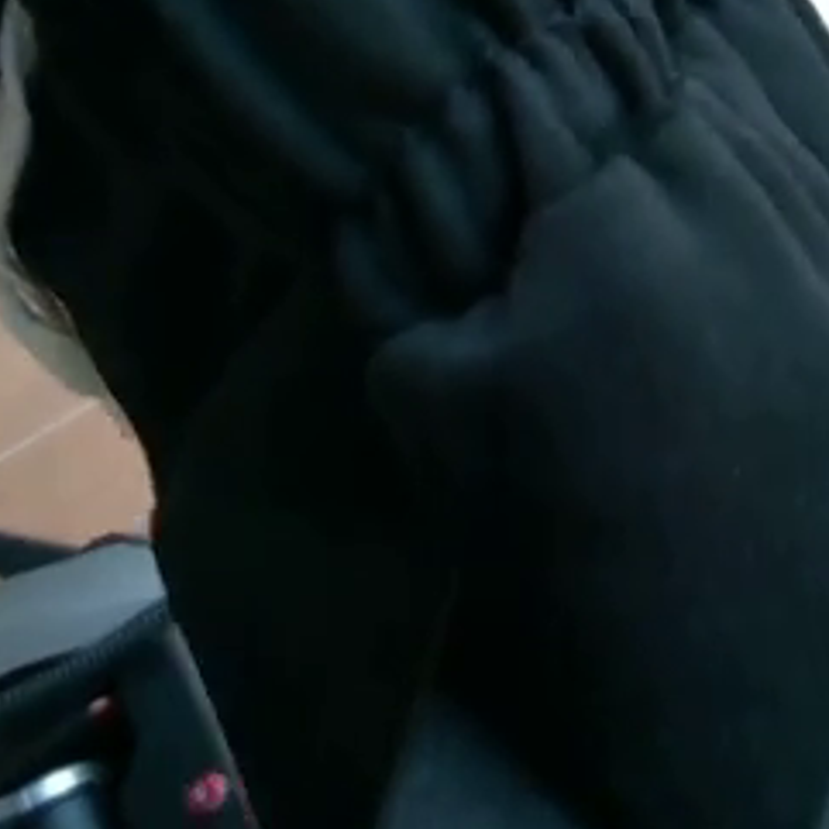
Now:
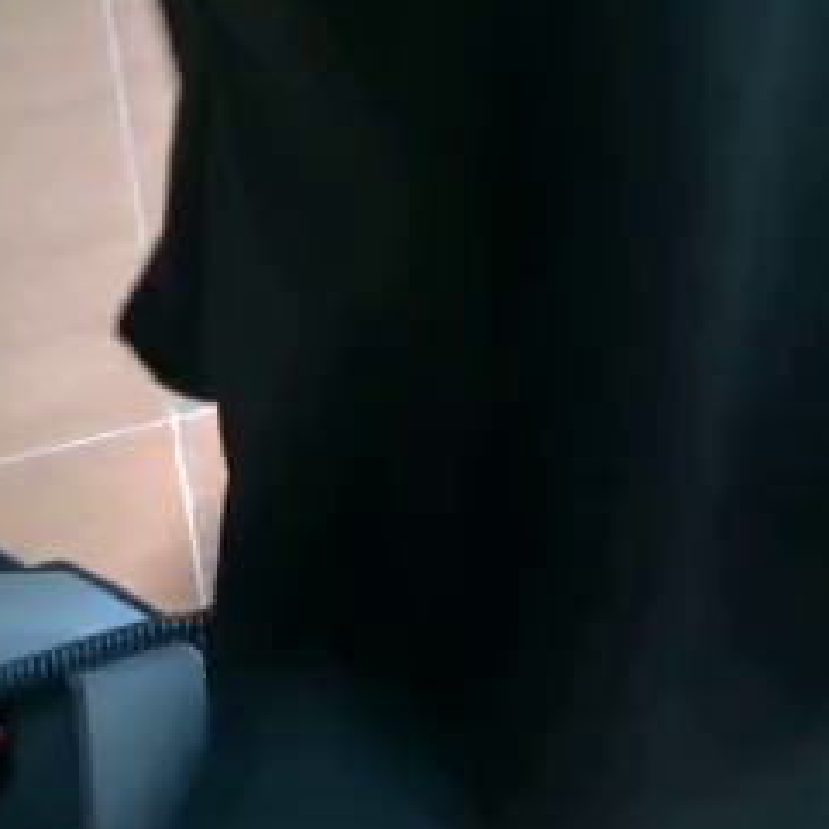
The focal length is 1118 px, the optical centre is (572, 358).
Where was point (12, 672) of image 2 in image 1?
[104, 648]
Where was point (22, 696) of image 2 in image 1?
[121, 665]
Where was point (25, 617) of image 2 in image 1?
[99, 594]
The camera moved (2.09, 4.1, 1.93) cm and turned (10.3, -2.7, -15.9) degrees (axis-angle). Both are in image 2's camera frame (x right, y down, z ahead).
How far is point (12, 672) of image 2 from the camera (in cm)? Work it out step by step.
Match in image 1: (104, 648)
Lens distortion: too large to triangulate
Depth: about 84.2 cm
